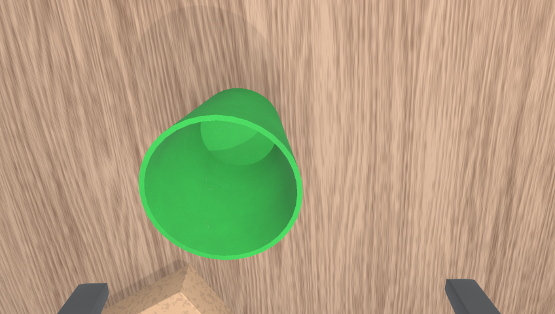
- range to pixel (432, 10): 30 cm.
- depth reading for the cup at (223, 178): 32 cm.
- straight-line distance the cup at (223, 178) to pixel (304, 136): 7 cm.
- lens-to-pixel (124, 144) distance: 34 cm.
- pixel (301, 16) depth estimate: 30 cm.
- distance camera to pixel (304, 136): 34 cm.
